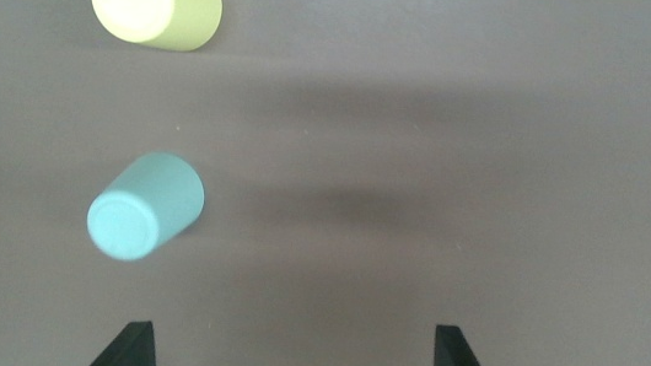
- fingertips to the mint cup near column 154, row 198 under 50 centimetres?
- Yep.
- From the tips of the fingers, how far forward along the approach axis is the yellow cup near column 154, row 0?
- ~16.7 centimetres.
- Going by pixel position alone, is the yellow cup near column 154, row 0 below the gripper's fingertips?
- Nope.
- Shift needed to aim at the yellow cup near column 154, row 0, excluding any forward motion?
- Left by 10.4 centimetres / up by 14.8 centimetres.
